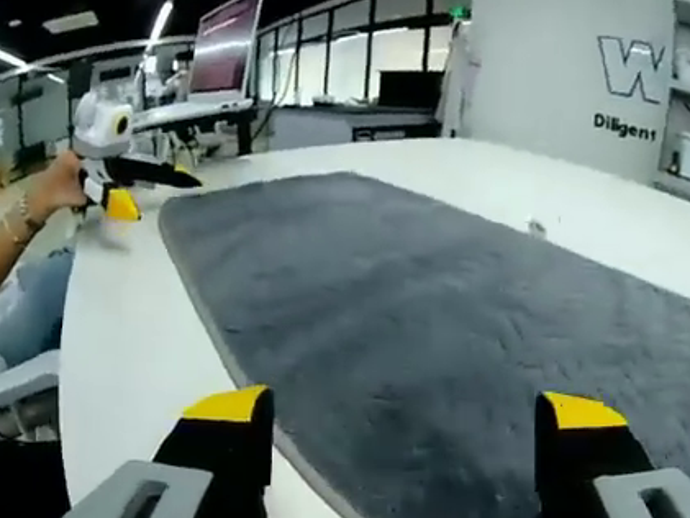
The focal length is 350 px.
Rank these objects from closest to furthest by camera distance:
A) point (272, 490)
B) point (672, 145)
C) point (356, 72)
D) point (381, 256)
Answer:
1. point (272, 490)
2. point (381, 256)
3. point (672, 145)
4. point (356, 72)

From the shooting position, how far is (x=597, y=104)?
187.6cm

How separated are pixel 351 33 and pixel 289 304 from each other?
5.271m

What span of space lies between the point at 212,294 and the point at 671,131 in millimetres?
2734

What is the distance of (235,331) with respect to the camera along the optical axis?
0.713 feet

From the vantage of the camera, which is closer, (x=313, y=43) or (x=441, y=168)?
(x=441, y=168)

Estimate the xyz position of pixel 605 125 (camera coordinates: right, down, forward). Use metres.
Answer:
(1.892, -0.983, 1.881)

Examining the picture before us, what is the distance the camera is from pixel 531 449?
0.421ft

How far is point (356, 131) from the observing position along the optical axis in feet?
7.753

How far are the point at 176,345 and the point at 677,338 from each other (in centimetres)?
37.1

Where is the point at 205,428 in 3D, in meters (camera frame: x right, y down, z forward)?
(-0.042, 0.049, 0.086)

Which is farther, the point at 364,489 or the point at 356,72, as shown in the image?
the point at 356,72

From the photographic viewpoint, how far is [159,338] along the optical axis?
20.9cm

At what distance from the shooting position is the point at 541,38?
1976 mm

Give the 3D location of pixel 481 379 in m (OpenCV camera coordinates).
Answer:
(0.074, 0.069, 0.175)

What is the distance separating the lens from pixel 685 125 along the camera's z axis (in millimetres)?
1353

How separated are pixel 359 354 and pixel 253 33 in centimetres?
62.9

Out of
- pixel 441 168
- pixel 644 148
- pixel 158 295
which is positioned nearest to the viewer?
pixel 158 295

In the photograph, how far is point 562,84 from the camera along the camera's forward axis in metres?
2.018

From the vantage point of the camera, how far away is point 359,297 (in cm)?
25.4

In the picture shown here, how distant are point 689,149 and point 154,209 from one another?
8.040 feet

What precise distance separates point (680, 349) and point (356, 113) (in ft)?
8.132

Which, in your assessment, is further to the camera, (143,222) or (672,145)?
(672,145)
